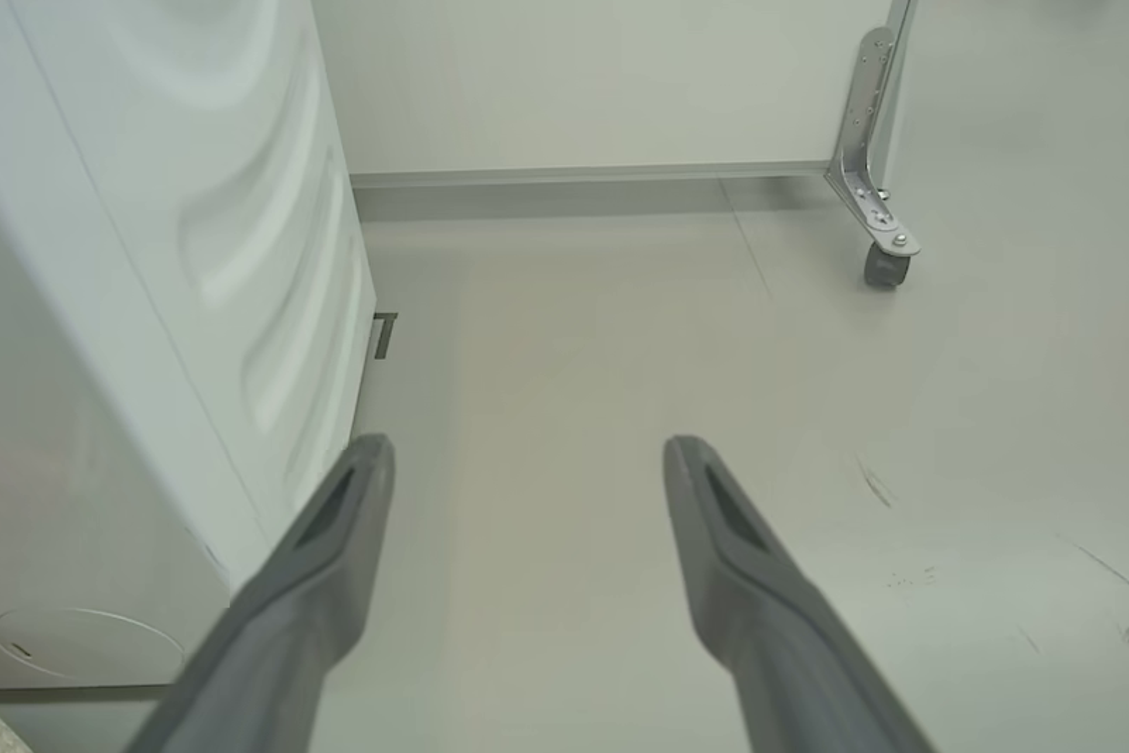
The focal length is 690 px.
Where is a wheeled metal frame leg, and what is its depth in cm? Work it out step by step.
Location: (891, 243)
Edge pixels: (856, 65), (881, 286)
Apparent span = sqrt((881 - 856)^2 + (286 - 65)^2) = 222 px
Physical span ≈ 26.6 cm
Depth = focal length * physical span / apparent span = 690 * 26.6 / 222 = 82.7 cm
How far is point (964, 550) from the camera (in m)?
0.559
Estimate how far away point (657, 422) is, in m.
0.684
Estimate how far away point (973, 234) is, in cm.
89.2
